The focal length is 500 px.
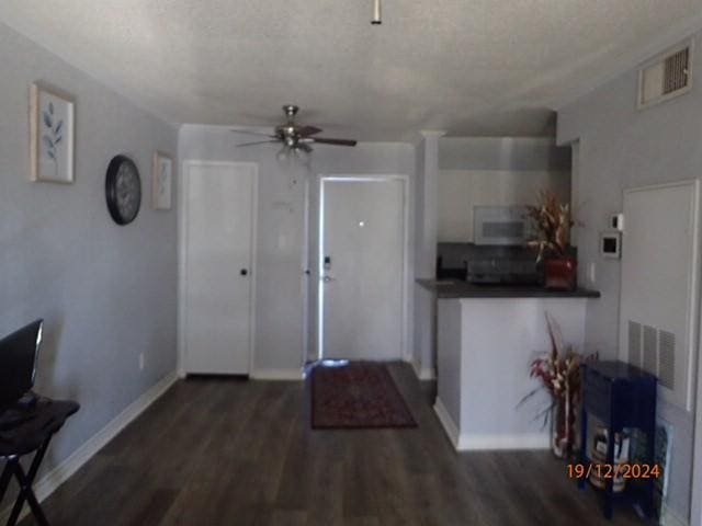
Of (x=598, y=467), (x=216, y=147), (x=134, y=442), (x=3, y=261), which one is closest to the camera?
(x=3, y=261)

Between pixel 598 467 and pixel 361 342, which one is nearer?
pixel 598 467

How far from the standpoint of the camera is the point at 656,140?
252cm

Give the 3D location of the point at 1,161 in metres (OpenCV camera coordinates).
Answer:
(-1.53, -0.45, 2.21)

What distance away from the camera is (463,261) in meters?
5.20

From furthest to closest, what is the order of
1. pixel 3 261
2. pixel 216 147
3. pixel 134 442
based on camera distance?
pixel 216 147 > pixel 134 442 > pixel 3 261

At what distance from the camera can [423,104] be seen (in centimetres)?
359

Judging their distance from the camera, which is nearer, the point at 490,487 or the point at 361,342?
the point at 490,487

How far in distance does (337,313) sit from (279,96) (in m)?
2.53

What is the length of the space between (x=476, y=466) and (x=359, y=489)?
2.49 feet

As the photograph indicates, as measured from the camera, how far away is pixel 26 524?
2336 mm

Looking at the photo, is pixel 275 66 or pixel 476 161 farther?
pixel 476 161

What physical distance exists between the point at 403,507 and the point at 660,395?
139 cm

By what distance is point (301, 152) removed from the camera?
15.6 ft

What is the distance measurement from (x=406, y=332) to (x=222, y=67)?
3.31 meters

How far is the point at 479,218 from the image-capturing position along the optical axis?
196 inches

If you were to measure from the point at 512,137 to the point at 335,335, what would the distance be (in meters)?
2.65

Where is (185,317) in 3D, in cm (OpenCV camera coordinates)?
(-154, 51, 471)

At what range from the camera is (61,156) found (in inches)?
104

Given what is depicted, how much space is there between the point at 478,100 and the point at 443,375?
1.98 meters

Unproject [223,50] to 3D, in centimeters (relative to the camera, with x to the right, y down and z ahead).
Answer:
(-66, -110, 260)

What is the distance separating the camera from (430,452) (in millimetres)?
3195

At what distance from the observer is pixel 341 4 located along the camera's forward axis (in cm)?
206
